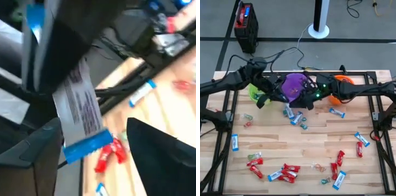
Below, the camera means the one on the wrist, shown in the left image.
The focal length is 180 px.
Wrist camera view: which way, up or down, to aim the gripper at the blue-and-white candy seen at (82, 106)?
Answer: up
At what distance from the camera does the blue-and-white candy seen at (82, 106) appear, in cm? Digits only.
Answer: 11
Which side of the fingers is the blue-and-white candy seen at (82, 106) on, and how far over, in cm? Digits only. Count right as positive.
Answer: -1
